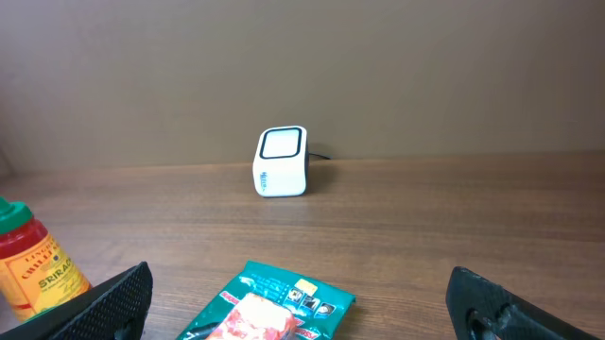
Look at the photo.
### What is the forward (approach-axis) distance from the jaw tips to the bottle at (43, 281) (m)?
0.130 m.

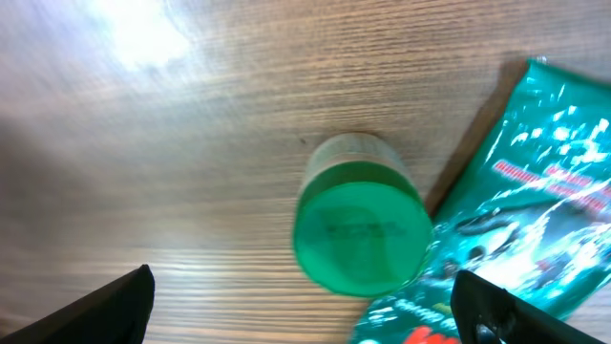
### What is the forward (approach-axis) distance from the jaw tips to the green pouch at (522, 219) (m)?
0.100 m.

